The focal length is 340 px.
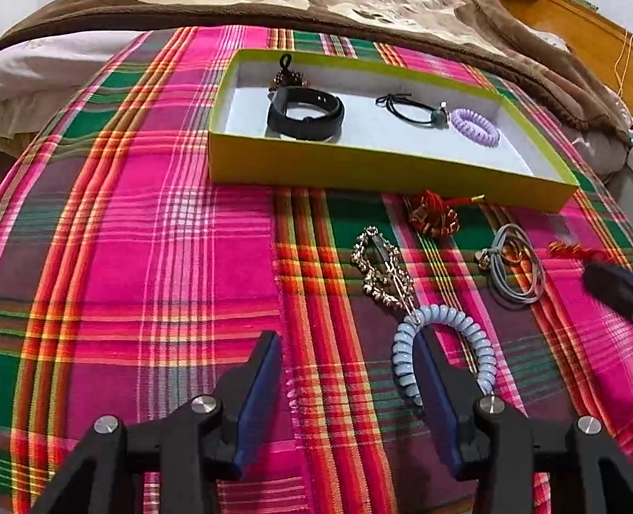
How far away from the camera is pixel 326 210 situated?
0.192 meters

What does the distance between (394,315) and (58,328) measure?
159mm

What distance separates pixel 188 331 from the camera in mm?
137

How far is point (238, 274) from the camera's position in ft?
0.517

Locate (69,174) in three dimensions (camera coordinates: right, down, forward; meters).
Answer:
(-0.162, -0.052, 0.175)

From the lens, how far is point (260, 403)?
0.088m

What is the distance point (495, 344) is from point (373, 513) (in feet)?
0.341

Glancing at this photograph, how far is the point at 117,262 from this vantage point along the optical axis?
0.487ft

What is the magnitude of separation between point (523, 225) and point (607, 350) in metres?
0.112

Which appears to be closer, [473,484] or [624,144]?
[473,484]

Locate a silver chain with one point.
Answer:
(386, 268)

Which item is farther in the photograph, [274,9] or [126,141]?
[274,9]

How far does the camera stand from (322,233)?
18.2 cm

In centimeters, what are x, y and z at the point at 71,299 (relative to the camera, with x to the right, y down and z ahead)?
(-11.6, 2.1, 13.1)

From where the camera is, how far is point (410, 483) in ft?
0.357

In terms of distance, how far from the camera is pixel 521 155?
0.930 ft

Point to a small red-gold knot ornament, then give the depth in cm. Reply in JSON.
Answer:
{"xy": [435, 213], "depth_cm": 18.8}

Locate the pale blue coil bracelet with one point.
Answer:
[443, 345]

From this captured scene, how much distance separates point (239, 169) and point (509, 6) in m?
2.180

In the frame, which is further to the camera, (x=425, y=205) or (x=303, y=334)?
(x=425, y=205)
